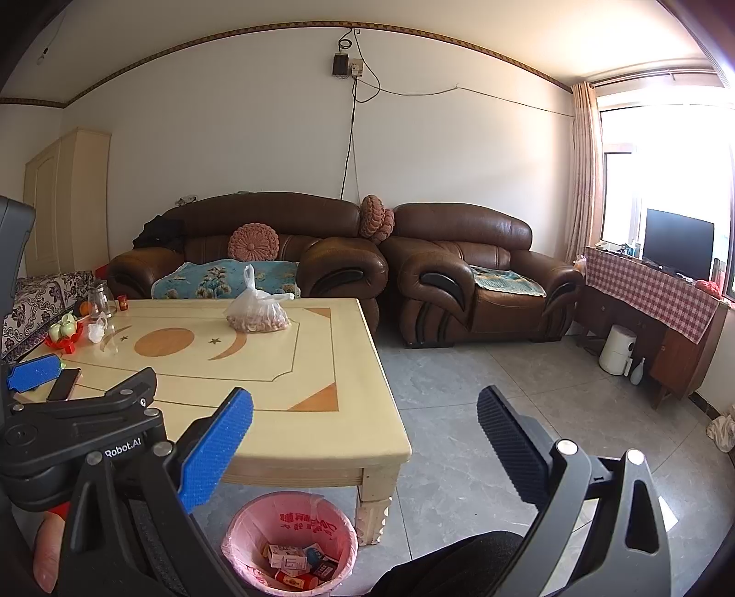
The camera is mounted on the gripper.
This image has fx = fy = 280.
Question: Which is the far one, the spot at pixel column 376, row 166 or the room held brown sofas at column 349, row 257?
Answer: the spot at pixel column 376, row 166

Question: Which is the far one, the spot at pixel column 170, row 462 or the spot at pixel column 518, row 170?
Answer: the spot at pixel column 518, row 170

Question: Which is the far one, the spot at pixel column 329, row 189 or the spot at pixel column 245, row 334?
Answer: the spot at pixel column 329, row 189

